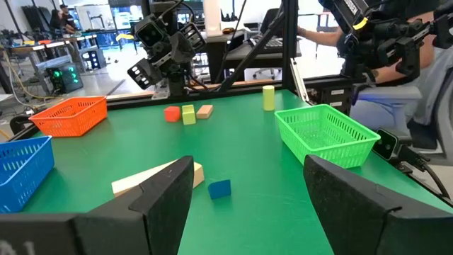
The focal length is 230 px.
The arm's lateral step to align the jaws with the blue block at column 219, row 188 is 2.3 centimetres to the left.
To be aimed dead at the blue block at column 219, row 188, I should move in my camera view down.
The blue block at column 219, row 188 appears at a camera distance of 32.4 centimetres.
